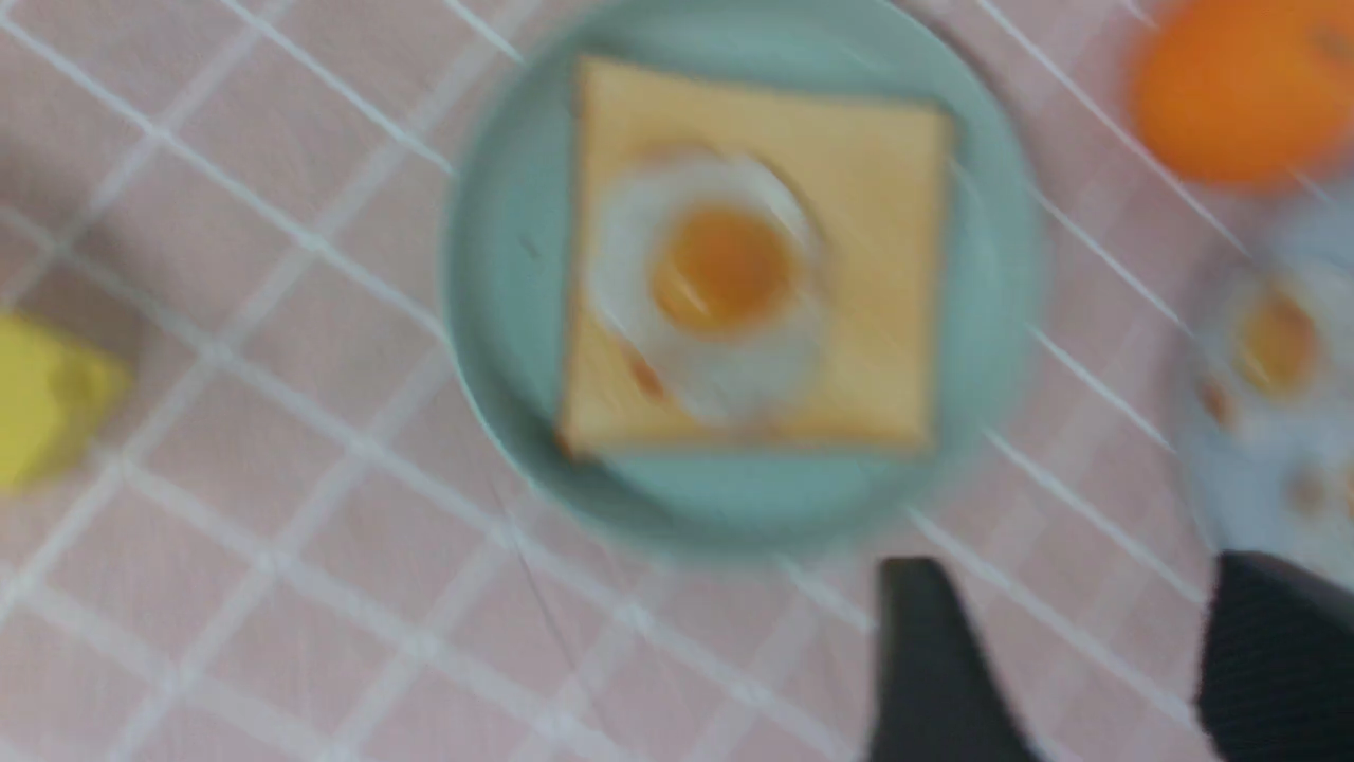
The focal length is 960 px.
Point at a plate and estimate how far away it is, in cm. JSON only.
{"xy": [693, 504], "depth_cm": 30.5}
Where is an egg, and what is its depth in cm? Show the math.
Location: (707, 284)
Opposite edges: (694, 417), (720, 156)
Size in the image = √((720 − 694)² + (417 − 156)²) = 262 px
Real size ≈ 7.5 cm
Distance from the camera = focal length × real size ÷ size in the image = 960 × 7.5 ÷ 262 = 27.5 cm
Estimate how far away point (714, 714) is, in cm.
31.6
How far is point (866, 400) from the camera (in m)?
0.292
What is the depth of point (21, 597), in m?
0.256
